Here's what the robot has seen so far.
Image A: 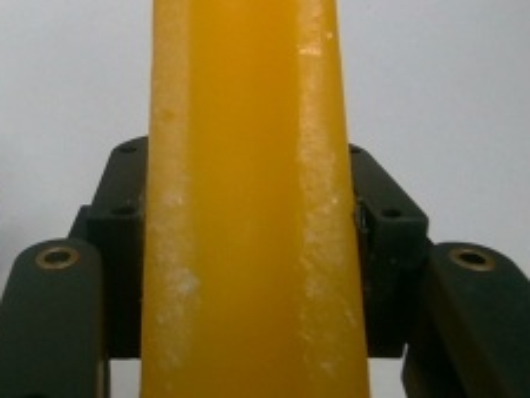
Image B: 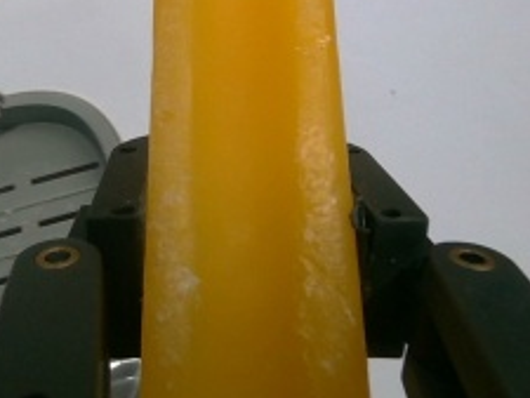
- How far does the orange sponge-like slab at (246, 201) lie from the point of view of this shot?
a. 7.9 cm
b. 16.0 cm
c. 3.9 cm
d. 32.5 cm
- a
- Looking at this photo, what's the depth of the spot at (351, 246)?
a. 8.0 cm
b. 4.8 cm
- a
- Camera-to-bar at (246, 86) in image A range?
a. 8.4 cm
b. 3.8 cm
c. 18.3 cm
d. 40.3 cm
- a
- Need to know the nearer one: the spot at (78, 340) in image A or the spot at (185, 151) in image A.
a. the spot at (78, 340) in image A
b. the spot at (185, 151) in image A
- a
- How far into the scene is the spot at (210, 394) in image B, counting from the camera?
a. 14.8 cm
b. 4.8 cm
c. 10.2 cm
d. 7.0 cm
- d
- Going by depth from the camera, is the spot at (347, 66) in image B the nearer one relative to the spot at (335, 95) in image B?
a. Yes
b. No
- b
